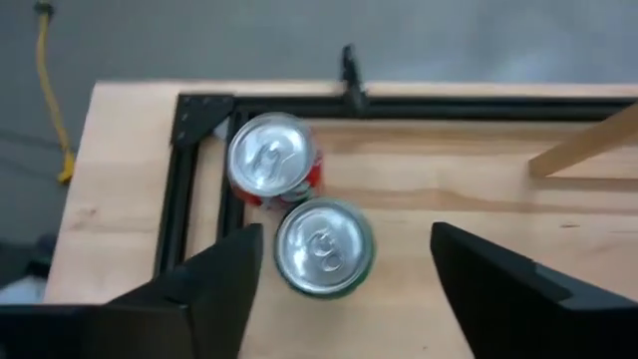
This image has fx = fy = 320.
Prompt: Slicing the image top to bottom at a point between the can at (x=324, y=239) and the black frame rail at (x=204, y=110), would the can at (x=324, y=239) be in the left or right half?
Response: Right

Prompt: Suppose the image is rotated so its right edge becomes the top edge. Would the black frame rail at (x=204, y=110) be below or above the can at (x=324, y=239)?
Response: Below

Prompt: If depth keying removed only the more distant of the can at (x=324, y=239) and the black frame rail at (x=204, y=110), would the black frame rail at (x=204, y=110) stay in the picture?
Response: No

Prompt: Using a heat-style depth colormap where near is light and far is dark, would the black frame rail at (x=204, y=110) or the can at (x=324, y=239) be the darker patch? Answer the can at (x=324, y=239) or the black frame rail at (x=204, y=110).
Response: The black frame rail

